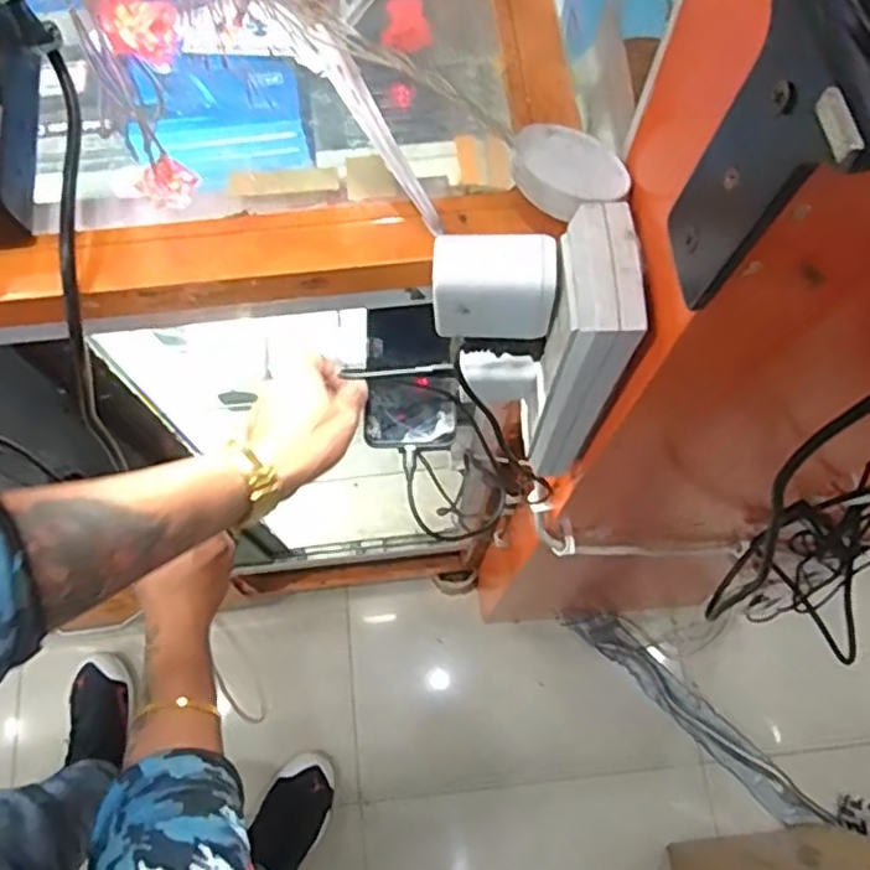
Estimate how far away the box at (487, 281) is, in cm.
35.0
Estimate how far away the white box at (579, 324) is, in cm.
39.5
